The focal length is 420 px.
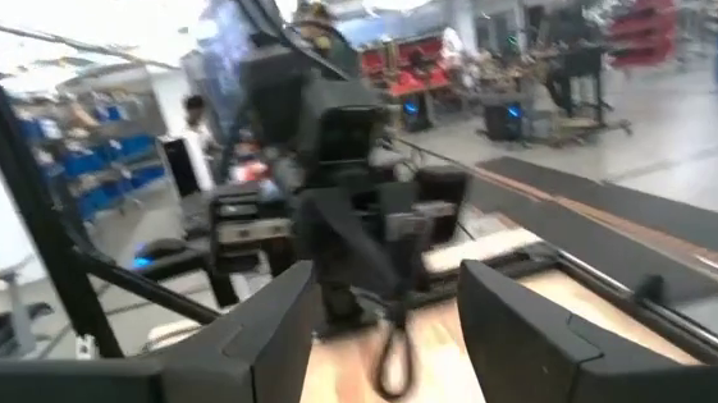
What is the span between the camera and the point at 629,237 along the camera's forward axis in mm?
2635

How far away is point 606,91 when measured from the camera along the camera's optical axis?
5249mm

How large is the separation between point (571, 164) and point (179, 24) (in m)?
4.229

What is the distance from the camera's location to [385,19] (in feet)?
16.714

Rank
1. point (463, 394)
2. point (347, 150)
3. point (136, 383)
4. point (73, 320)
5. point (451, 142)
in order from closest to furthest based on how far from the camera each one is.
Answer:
point (136, 383)
point (347, 150)
point (463, 394)
point (73, 320)
point (451, 142)

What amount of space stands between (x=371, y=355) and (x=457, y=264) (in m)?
0.280

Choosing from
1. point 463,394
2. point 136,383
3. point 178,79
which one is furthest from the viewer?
point 178,79

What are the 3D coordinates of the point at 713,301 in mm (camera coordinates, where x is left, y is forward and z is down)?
(-1613, 1900, 455)

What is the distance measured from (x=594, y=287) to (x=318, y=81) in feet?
1.852

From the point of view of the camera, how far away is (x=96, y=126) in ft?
13.282

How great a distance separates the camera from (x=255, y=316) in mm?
72

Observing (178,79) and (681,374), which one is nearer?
(681,374)

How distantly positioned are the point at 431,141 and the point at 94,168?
4.061 meters

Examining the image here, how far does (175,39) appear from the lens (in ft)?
13.578

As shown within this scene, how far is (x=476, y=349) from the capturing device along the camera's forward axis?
0.300 ft

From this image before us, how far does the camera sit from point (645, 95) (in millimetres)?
5244

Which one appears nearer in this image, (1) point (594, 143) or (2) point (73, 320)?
(2) point (73, 320)

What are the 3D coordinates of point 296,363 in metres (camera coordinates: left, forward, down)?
(0.013, 0.082, 0.033)

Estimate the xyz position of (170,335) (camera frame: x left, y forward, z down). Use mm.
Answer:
(351, 753, 251)

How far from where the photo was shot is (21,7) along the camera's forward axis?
11.000 ft

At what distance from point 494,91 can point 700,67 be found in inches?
93.12

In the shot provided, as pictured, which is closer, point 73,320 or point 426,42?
point 73,320

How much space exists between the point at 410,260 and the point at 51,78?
468.1cm
